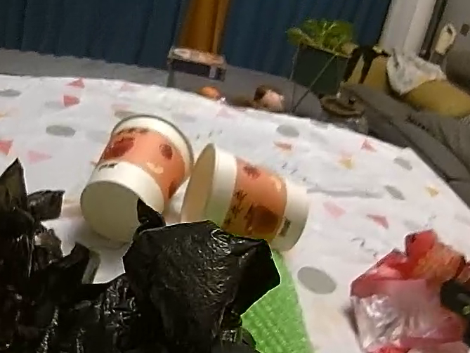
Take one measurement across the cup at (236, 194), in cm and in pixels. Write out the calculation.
Actual span ≈ 9.0 cm
Edges: (190, 180), (307, 216)
Span in the image = √((307 − 190)² + (216 − 180)²) = 122 px
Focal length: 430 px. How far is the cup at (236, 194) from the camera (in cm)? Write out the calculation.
Depth = focal length × actual span / span in the image = 430 × 9.0 / 122 = 31.7 cm
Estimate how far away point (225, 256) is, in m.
0.111
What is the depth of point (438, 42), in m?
2.909
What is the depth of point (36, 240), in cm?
23.4
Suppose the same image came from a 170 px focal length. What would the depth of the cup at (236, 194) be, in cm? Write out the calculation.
Depth = focal length × actual span / span in the image = 170 × 9.0 / 122 = 12.5 cm
